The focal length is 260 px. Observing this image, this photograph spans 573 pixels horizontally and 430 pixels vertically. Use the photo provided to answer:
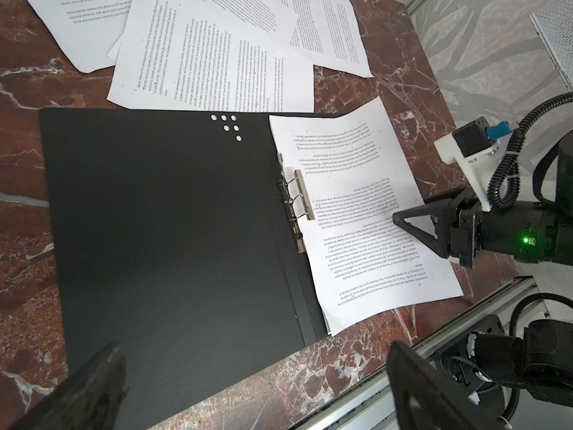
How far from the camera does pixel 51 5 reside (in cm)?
26.9

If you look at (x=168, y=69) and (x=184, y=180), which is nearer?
(x=184, y=180)

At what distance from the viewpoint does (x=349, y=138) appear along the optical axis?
1.566 feet

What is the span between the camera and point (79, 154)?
250 mm

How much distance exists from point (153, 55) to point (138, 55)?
0.020m

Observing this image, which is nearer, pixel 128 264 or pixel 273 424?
pixel 128 264

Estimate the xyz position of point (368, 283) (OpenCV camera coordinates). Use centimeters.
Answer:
(11.8, 9.4, 41.3)

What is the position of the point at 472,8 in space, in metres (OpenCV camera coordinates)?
(0.447, -0.474, 0.687)

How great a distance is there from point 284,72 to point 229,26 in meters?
0.110

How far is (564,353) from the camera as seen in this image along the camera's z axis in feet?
1.246

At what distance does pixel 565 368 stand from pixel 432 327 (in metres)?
0.140

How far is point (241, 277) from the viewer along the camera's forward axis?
31.3cm

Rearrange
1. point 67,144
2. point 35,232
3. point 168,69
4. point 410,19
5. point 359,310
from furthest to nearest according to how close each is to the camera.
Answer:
point 410,19 > point 359,310 > point 168,69 > point 67,144 > point 35,232

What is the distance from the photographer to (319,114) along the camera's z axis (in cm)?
45.7

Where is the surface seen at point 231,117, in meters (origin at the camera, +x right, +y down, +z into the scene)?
(-0.079, -0.129, 0.361)

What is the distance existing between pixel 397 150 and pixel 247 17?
1.173 ft

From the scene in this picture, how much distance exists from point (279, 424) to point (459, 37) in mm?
882

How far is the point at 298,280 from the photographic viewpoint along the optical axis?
0.352m

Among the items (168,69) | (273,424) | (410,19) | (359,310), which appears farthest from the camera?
(410,19)

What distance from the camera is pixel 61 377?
8.16 inches

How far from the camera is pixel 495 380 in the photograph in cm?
45.6

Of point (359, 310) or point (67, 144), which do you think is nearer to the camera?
point (67, 144)

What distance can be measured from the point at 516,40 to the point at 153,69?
770 millimetres
